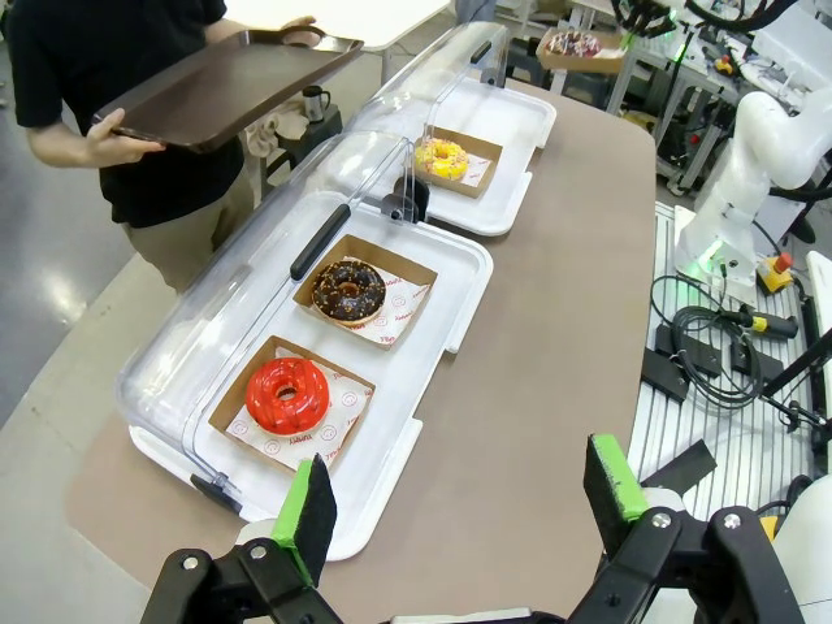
<question>Can you estimate how wide the red donut at (287, 393) actually is?
(1) 8.9 centimeters
(2) 15.2 centimeters
(3) 5.3 centimeters</question>
<answer>(1) 8.9 centimeters</answer>
<question>What would you say the width of the chocolate donut at (351, 289) is?
(1) 0.9 centimeters
(2) 9.1 centimeters
(3) 2.0 centimeters
(4) 4.3 centimeters</question>
<answer>(2) 9.1 centimeters</answer>
